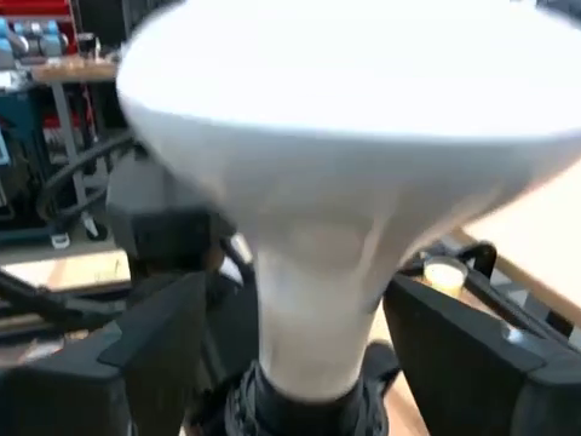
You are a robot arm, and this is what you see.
point (506,284) distance to camera:
55.6 cm
camera range to point (276,259):
9.6 cm
dist point (326,176) to point (356,206):
0.9 cm
